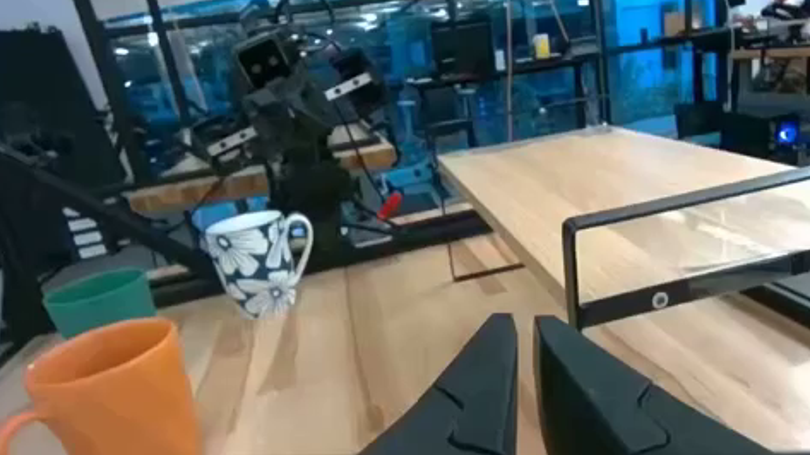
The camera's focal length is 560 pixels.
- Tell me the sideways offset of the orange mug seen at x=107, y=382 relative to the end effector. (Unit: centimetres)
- left: 23.9cm
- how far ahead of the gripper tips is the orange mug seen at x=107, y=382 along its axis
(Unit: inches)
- 7.3in
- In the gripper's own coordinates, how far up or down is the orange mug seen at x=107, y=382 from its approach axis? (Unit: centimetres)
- down: 14.2cm
